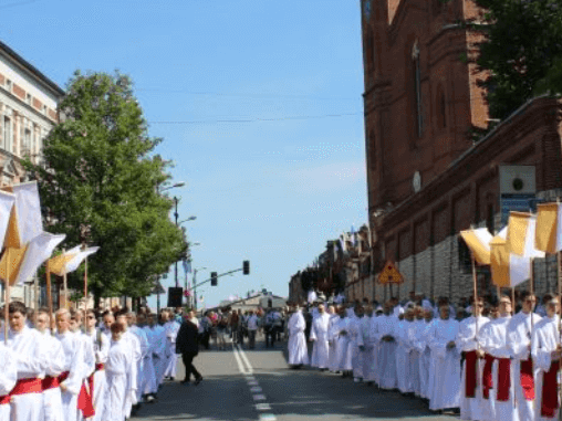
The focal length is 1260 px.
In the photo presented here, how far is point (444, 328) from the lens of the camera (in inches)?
874

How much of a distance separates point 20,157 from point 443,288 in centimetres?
2030

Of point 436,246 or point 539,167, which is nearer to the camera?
point 539,167

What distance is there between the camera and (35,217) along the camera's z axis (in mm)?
14402

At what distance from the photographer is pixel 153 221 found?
53.7 meters

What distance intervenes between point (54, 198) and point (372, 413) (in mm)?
34380

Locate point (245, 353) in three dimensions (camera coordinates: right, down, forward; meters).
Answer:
(-1.48, 5.87, 52.07)

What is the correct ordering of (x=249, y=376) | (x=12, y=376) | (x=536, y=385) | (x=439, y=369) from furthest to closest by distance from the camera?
(x=249, y=376), (x=439, y=369), (x=536, y=385), (x=12, y=376)

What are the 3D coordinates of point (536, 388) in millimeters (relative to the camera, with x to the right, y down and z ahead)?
(3203, 2232, 15927)

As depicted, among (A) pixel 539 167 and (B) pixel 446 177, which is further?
(B) pixel 446 177

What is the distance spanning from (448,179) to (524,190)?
15144 millimetres

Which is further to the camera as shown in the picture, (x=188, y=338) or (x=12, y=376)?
(x=188, y=338)

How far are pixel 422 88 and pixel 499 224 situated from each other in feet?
85.4

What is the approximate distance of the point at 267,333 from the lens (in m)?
64.3

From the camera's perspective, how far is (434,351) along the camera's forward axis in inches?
890

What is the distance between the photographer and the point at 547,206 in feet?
59.2

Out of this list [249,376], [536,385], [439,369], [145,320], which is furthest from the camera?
[249,376]

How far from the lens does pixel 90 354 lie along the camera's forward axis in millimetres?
15873

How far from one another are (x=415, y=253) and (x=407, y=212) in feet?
9.42

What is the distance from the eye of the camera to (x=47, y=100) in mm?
64751

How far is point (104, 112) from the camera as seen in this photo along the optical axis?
54.4 meters

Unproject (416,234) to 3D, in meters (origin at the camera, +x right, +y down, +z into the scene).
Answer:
(5.79, 1.03, 53.88)

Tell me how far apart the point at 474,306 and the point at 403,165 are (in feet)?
160
